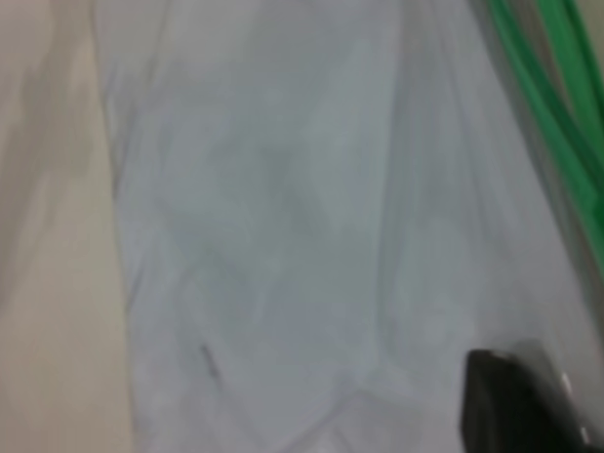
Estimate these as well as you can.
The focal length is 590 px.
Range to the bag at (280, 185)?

Depth: 214 mm.

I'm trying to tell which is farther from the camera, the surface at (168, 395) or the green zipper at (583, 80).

The surface at (168, 395) is more distant.

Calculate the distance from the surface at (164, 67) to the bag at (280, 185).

My estimate is 111 mm.

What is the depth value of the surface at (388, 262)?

Its depth is about 175 mm.

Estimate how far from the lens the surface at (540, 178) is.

It's about 144 mm away.

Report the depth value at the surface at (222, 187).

240 mm, roughly.

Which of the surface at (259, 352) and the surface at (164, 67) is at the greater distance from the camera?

The surface at (164, 67) is the more distant one.

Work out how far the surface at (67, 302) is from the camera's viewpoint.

Looks like 344 mm.

